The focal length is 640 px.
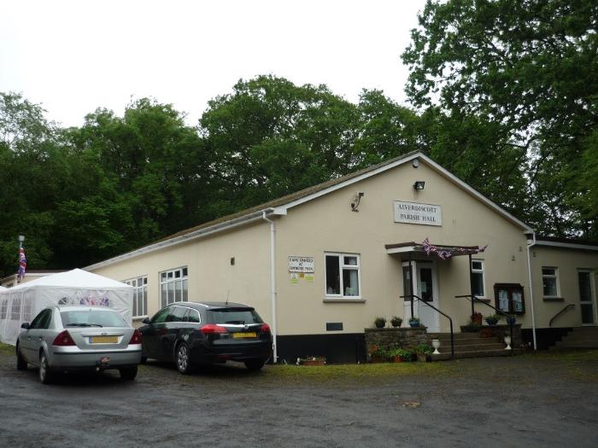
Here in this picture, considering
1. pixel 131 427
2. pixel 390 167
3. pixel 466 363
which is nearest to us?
pixel 131 427

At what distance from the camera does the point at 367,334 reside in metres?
17.9

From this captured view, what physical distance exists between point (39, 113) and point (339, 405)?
3963 centimetres

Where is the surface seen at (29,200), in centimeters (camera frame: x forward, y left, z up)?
(4353, 1829, 162)

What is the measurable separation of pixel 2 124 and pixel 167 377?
113 ft

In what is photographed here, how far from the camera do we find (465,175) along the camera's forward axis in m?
24.0

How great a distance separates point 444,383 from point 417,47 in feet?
51.2

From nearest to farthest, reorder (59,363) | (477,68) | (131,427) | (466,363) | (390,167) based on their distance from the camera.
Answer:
(131,427)
(59,363)
(466,363)
(390,167)
(477,68)

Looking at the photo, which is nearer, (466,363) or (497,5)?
(466,363)

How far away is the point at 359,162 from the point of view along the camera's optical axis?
4416cm

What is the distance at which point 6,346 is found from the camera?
22516 millimetres

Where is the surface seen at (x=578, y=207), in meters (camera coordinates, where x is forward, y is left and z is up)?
(22.39, -9.76, 0.57)

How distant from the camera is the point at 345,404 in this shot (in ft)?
32.8

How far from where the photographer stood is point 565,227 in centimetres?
3872

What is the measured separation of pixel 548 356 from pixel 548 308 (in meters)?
4.43

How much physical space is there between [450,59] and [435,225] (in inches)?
268

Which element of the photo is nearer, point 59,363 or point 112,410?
point 112,410

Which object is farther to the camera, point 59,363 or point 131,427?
point 59,363

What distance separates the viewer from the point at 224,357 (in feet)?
43.9

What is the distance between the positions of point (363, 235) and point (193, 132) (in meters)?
31.7

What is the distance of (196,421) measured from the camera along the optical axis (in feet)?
27.7

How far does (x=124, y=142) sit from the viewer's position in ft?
155

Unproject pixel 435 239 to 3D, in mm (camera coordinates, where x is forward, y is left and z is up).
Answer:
(20578, -4371, -493)
